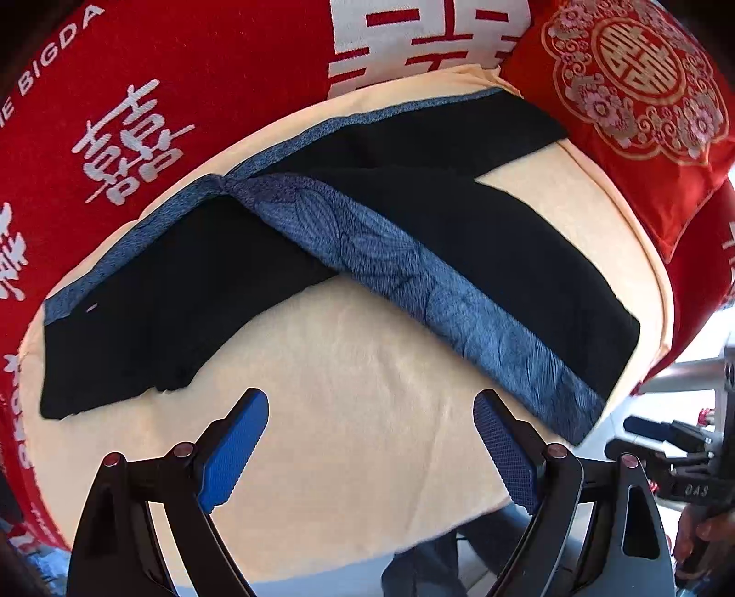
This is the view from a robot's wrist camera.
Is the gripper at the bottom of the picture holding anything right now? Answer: No, its jaws are empty.
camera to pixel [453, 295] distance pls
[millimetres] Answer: roughly 191 mm
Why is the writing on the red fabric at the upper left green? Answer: The writing on that red fabric is actually white or pale grey, not green.
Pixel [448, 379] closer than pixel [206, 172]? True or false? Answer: true
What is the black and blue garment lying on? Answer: A cream-coloured cloth surface.
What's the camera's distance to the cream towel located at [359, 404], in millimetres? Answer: roughly 203 mm
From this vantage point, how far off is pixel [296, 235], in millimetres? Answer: roughly 202 mm
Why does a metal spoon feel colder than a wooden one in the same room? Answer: Metal conducts heat away from your hand faster than wood does.
